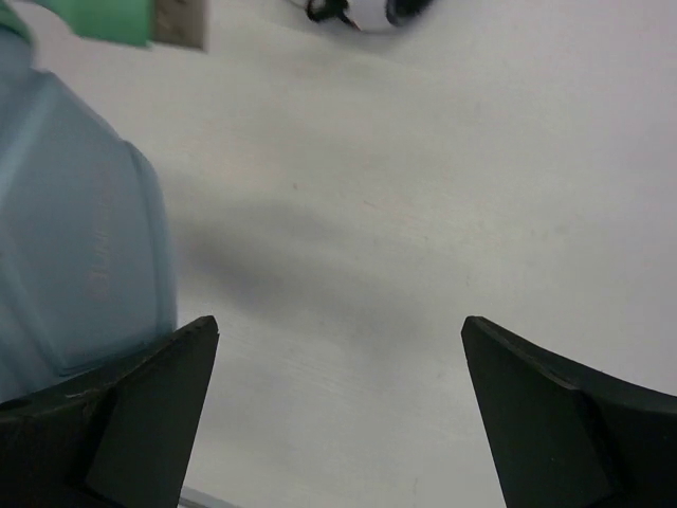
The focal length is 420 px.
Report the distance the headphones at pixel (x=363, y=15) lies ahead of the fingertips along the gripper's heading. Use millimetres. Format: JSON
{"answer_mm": 229}
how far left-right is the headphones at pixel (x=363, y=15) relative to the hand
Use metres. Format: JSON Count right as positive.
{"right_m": 0.017}
